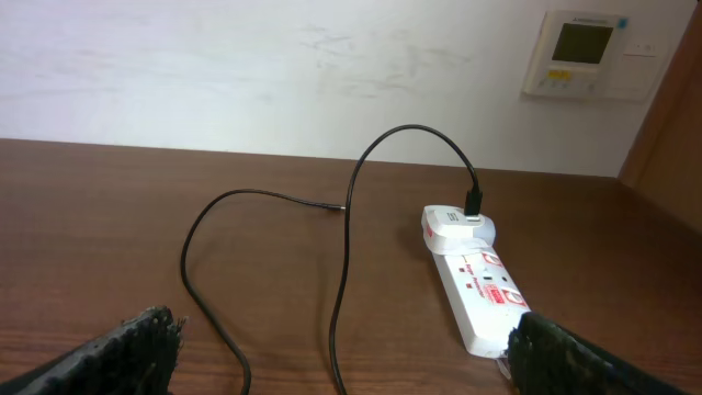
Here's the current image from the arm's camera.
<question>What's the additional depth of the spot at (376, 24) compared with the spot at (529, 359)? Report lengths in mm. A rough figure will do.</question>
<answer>Depth-wise, the spot at (376, 24) exceeds the spot at (529, 359) by 436 millimetres.</answer>
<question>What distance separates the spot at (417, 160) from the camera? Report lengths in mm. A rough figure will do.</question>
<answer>Measured from the camera, the spot at (417, 160) is 631 millimetres away.</answer>
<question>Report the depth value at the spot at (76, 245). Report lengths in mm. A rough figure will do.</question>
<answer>The image puts the spot at (76, 245) at a depth of 372 millimetres.</answer>
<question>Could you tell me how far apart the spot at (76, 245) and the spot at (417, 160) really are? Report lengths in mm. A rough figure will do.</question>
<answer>The distance from the spot at (76, 245) to the spot at (417, 160) is 498 millimetres.</answer>
